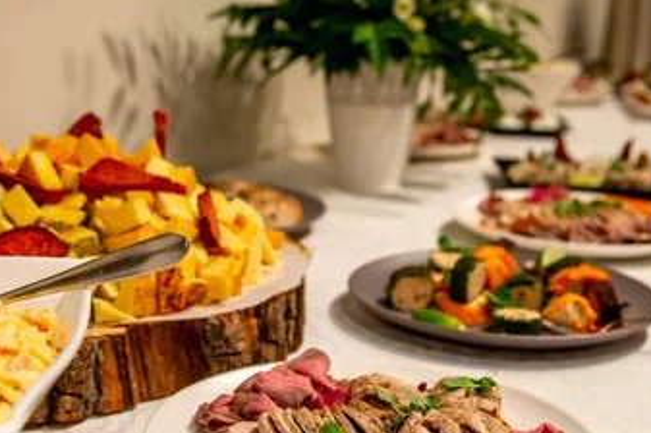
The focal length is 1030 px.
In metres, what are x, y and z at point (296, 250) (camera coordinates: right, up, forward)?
(-0.03, -0.04, 1.10)

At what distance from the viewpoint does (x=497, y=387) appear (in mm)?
800

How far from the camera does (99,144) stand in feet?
3.29

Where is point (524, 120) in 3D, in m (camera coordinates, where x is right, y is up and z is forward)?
(0.45, 0.22, 2.36)

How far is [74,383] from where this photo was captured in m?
0.82

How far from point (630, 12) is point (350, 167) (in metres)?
2.36

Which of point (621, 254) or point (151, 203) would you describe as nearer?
point (151, 203)

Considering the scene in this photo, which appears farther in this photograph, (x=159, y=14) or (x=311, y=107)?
(x=311, y=107)

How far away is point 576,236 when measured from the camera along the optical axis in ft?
4.46

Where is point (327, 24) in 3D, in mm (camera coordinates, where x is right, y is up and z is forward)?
(3, 277, 1482)

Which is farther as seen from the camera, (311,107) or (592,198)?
(311,107)

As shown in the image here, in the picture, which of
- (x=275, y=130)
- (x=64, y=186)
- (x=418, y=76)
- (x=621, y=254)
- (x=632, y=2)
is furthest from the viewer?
(x=632, y=2)

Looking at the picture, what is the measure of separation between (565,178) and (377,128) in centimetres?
35

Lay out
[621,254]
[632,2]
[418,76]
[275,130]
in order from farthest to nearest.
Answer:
1. [632,2]
2. [275,130]
3. [418,76]
4. [621,254]

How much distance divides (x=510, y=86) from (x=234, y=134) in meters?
0.51

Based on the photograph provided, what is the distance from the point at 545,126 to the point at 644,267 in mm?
1031

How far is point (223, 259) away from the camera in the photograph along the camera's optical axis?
94cm

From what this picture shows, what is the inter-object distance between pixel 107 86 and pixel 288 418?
35.3 inches

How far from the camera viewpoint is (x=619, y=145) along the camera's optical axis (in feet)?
7.41

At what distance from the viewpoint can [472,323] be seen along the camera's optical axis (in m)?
1.05

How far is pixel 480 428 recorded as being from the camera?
0.72 m

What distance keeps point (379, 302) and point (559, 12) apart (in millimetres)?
2960

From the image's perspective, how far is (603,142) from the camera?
7.56ft
